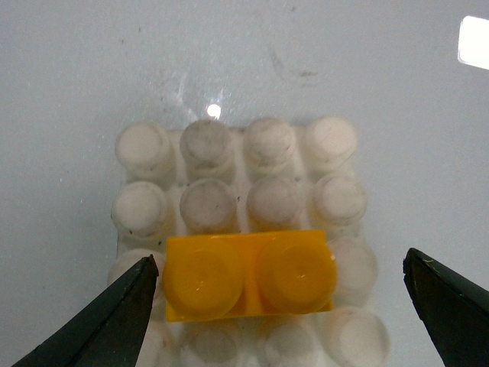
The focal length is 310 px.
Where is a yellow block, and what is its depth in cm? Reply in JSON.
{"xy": [267, 273], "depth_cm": 10.3}
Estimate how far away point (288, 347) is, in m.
0.134
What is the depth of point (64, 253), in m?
0.174
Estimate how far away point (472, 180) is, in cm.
20.0
